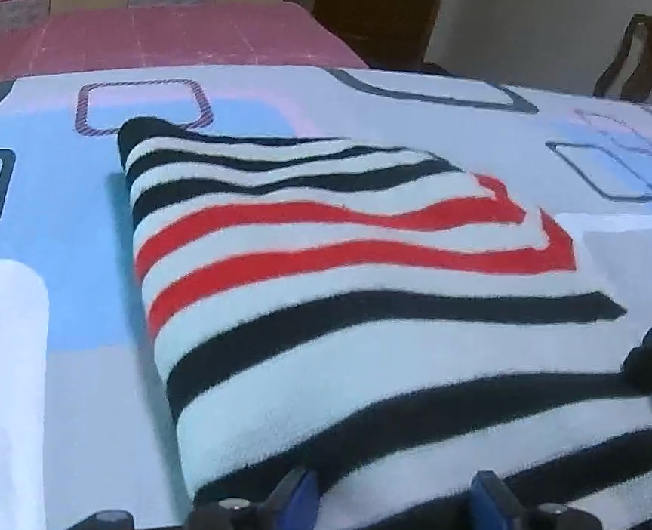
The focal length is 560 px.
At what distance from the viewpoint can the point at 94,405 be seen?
0.627 ft

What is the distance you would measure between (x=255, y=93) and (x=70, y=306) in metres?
0.314

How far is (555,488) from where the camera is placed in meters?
0.154

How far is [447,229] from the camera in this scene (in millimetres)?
266

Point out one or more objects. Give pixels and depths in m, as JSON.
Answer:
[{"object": "wooden chair", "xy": [647, 57], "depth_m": 2.074}, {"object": "pink bedspread", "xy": [107, 38], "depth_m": 1.399}, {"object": "folded striped garment", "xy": [364, 310], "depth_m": 0.195}]

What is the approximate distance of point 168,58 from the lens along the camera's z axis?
127.4cm

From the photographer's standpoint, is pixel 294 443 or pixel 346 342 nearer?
pixel 294 443

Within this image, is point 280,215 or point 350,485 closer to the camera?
point 350,485

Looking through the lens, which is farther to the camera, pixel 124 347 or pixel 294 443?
pixel 124 347

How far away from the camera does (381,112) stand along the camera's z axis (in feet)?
1.647

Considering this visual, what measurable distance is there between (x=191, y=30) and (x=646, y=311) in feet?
4.998

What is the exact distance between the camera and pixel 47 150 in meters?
0.356

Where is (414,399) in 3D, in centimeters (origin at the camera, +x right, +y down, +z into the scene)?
(2.7, 4.1, 16.7)

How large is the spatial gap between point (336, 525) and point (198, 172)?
18.4 cm

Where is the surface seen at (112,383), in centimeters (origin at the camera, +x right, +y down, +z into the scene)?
(-8.3, 4.2, 20.1)

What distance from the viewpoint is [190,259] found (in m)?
0.213

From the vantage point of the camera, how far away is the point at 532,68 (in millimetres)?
2750

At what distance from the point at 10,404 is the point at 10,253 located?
0.104m
